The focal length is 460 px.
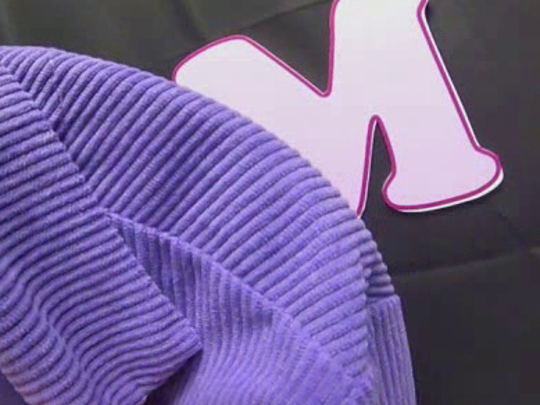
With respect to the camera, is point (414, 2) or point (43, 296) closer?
point (43, 296)

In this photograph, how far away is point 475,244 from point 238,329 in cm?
42.4

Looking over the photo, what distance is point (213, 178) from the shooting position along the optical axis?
0.101 metres

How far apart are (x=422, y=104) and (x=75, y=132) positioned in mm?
414

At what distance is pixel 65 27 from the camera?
0.551m

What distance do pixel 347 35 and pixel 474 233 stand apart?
10.47 inches

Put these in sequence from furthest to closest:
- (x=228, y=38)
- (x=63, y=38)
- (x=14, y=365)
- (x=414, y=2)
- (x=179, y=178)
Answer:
(x=63, y=38), (x=228, y=38), (x=414, y=2), (x=179, y=178), (x=14, y=365)

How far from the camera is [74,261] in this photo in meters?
0.087

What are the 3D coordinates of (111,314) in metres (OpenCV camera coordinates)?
(-0.034, 0.028, 0.090)

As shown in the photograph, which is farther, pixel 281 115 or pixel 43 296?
pixel 281 115

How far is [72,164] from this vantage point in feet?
0.299

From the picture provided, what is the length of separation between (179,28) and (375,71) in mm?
244

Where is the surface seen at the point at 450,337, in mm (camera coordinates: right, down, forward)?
(224, 165, 466)

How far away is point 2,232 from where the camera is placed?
0.077 m

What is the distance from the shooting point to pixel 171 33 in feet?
1.677

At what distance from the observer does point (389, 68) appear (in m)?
0.439

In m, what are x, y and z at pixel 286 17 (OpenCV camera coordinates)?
(0.035, -0.232, 0.466)

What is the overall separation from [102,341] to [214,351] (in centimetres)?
2.7

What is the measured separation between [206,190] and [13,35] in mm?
683

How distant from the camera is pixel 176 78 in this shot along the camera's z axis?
1.676 ft

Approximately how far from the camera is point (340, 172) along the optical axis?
478mm

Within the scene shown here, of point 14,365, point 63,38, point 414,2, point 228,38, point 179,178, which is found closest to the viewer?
point 14,365

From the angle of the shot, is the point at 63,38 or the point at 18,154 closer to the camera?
the point at 18,154
